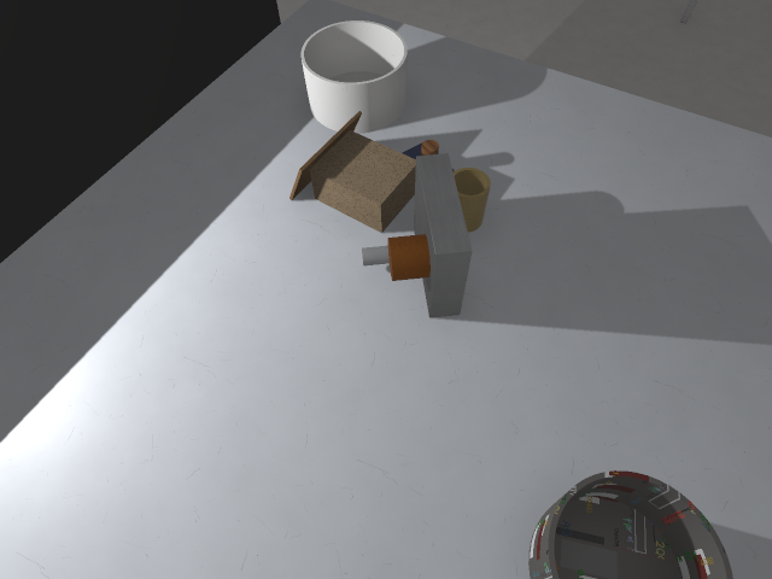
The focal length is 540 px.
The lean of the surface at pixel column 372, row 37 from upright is 1°.
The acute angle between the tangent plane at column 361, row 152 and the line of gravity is 90°.
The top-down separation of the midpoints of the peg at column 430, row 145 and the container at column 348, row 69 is 16.6 centimetres.
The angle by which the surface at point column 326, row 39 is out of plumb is 0°.
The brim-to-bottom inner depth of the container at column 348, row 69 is 7.5 centimetres.
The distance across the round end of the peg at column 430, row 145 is 2.1 centimetres.
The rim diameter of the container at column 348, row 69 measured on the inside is 13.0 centimetres.
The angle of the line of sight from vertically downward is 33°.
